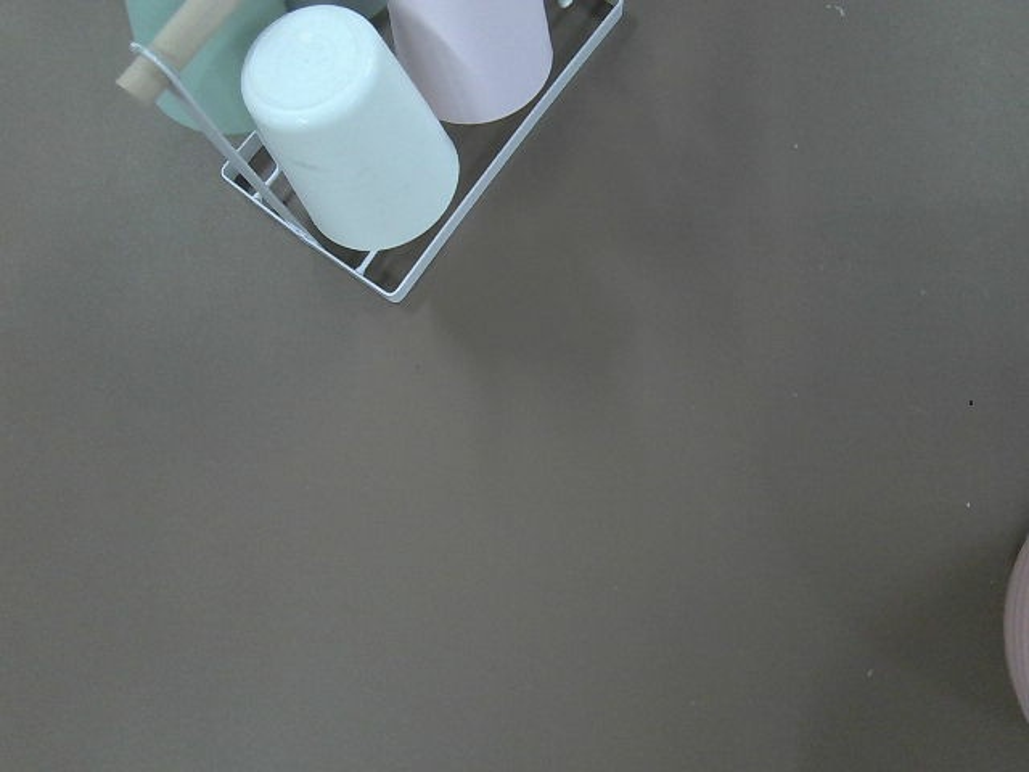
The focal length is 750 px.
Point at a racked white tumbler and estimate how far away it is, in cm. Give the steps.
Position in the image: (365, 156)
Endpoints: (282, 169), (413, 86)
Apparent size = sqrt((413 - 282)^2 + (169 - 86)^2) = 155 px
Actual size: about 6.3 cm
Distance from the camera = focal length * actual size / apparent size = 750 * 6.3 / 155 = 30.5 cm
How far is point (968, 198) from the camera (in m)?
0.417
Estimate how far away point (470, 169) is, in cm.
43.9
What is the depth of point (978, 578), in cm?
38.2
